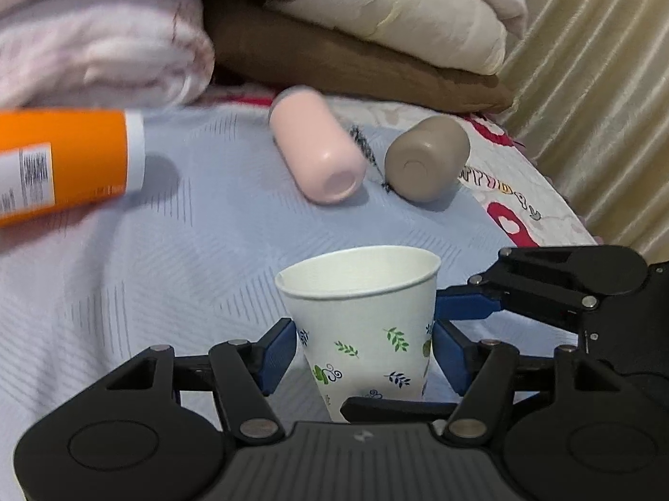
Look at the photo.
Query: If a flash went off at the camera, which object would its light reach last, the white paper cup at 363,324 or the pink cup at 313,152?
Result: the pink cup
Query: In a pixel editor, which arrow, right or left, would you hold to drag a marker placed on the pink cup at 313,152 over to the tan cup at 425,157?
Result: right
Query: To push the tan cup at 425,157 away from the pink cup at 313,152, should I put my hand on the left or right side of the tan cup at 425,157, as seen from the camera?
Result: left
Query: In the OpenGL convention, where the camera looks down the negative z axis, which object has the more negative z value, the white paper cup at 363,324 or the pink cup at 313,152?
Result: the pink cup
